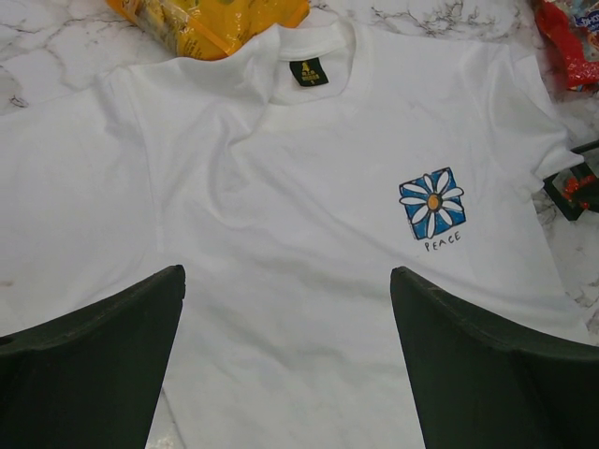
Euclidean distance to the fabric near 287,192 from fingertips - 23.2 centimetres.
